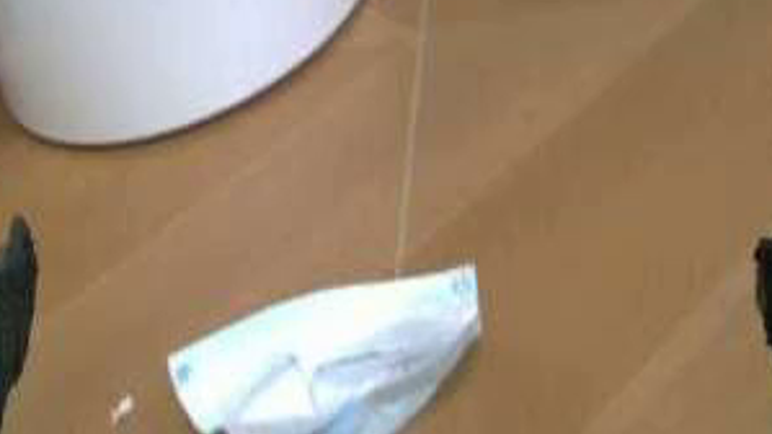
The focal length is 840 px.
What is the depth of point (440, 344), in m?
0.426
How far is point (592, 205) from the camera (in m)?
0.487
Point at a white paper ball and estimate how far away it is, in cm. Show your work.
Position in the image: (326, 365)
Edges: (179, 403), (462, 355)
Size in pixels = √((462 − 179)² + (403 − 355)²) = 287 px
Physical size ≈ 14.4 cm
Depth = focal length × physical size ÷ size in pixels = 840 × 14.4 ÷ 287 = 42.1 cm
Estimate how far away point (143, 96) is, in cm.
62.6
